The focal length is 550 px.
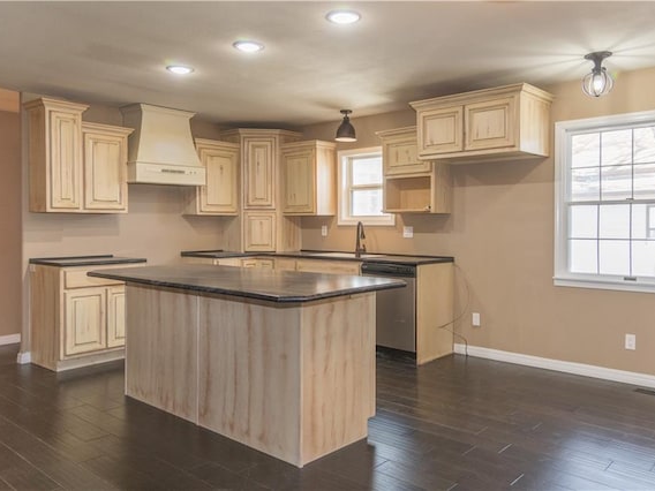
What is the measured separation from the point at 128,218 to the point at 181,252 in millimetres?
743

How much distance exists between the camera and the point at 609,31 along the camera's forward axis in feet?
11.4

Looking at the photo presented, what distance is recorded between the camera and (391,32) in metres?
3.47

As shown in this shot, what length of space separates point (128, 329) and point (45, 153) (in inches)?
76.3

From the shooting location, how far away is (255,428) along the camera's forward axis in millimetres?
3049

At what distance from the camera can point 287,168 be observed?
654 centimetres

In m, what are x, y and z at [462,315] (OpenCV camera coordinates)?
(1.32, 0.68, 5.39)

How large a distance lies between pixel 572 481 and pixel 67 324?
13.1 feet

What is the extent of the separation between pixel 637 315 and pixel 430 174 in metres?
2.09

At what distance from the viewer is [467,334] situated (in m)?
5.37

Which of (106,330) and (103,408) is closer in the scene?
(103,408)

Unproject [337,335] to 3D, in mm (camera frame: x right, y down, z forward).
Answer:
(54, 497, 3030)

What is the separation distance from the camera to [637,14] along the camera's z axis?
10.4 ft

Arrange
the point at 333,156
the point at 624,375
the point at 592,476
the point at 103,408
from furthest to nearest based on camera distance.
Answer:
the point at 333,156, the point at 624,375, the point at 103,408, the point at 592,476

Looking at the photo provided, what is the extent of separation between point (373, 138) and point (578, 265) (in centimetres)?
253

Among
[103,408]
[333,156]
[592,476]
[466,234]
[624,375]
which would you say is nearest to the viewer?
[592,476]

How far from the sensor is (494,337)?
17.0ft

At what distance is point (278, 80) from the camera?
4.59 meters

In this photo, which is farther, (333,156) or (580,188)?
(333,156)

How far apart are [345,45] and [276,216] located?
10.1 feet

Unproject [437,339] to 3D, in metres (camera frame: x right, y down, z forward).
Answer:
(1.04, 0.89, 5.22)

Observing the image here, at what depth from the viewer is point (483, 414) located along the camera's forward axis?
3.61m

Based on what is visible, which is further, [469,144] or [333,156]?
[333,156]
